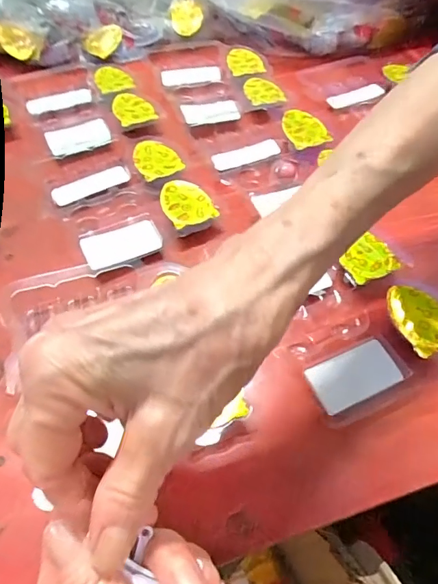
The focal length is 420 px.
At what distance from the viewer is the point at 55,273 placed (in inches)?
11.88

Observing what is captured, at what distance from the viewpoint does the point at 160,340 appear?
0.447 feet

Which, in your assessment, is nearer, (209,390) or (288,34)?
(209,390)

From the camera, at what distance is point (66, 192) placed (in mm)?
363

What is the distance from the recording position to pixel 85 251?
320mm

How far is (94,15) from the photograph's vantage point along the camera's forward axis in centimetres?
50.7

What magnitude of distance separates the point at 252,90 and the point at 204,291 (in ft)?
1.223

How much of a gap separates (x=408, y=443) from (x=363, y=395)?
0.118ft

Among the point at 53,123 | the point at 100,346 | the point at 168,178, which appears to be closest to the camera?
the point at 100,346

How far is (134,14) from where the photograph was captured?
1.731 ft

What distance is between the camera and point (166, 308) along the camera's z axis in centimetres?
14.1

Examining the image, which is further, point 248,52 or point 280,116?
point 248,52

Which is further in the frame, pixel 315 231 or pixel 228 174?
pixel 228 174

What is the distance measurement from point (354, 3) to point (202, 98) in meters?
0.215

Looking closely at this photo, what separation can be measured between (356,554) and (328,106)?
41.0 cm

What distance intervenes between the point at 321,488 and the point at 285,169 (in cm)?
25.6

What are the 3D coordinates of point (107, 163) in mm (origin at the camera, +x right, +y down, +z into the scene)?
(-107, -124, 407)

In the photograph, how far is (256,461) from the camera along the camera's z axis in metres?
0.245

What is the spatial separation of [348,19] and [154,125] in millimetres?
270

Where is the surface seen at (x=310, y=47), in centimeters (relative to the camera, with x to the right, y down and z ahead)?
(11.0, -29.5, 51.2)

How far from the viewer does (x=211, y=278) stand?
0.146 m

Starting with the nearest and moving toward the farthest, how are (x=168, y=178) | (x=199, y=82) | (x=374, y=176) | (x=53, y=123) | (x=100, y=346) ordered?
1. (x=100, y=346)
2. (x=374, y=176)
3. (x=168, y=178)
4. (x=53, y=123)
5. (x=199, y=82)

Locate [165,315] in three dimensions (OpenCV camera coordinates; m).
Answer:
(-0.018, 0.008, 0.139)
